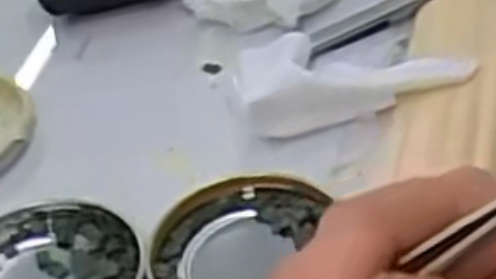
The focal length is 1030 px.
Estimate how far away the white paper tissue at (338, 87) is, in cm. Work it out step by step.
Edge pixels: (245, 123), (474, 61)
Physical span ≈ 10.6 cm
Apparent span = sqrt((474 - 245)^2 + (123 - 61)^2) = 237 px
Depth = focal length * physical span / apparent span = 1030 * 10.6 / 237 = 46.1 cm
